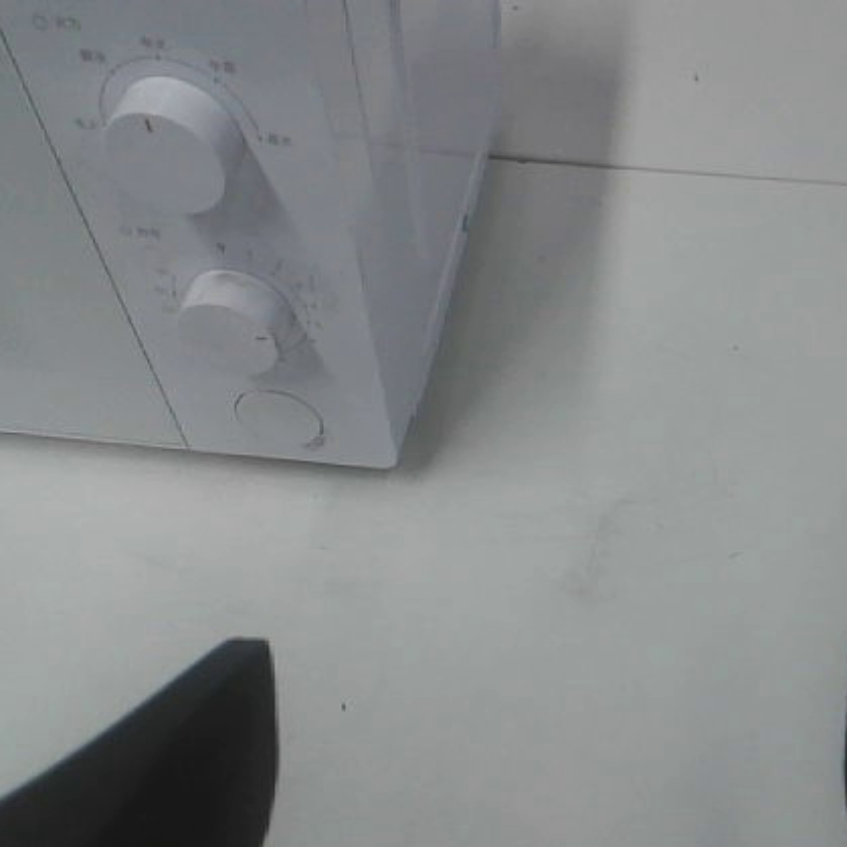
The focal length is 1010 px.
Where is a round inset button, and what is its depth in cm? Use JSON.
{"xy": [279, 419], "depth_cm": 41.6}
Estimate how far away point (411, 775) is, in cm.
37.2
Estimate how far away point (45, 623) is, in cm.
40.9
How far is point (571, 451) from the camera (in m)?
0.466
